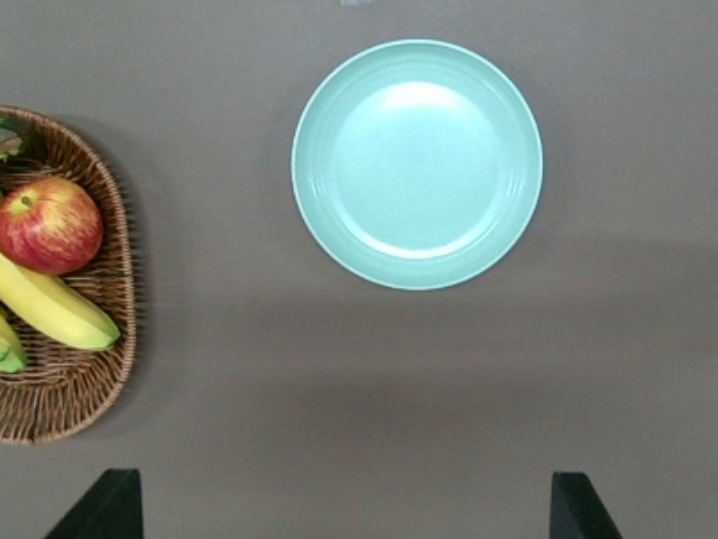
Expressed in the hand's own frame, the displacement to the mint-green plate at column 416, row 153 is 0.029 meters right, 0.085 meters up and 0.411 meters forward.
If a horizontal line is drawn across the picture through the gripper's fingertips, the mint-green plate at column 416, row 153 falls above it.
